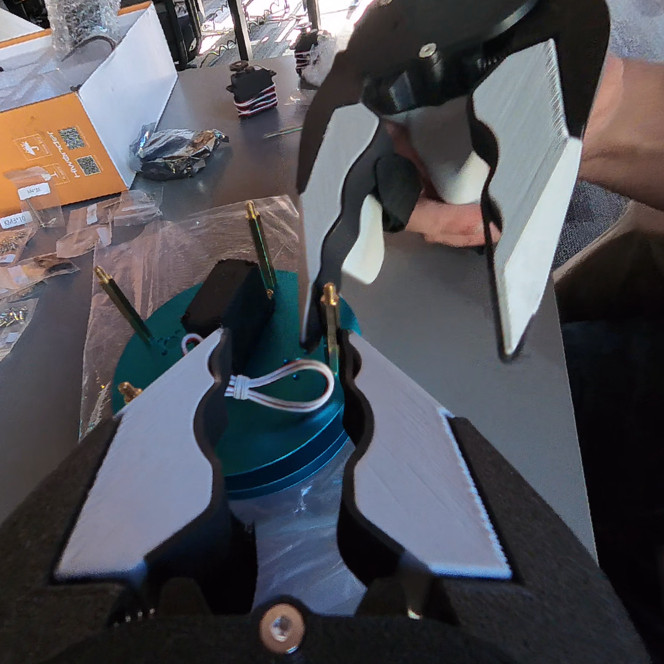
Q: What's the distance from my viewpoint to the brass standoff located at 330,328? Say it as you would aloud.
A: one hundred forty-six millimetres
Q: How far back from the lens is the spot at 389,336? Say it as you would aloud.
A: two hundred thirty-seven millimetres
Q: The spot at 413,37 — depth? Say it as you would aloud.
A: one hundred sixty-seven millimetres
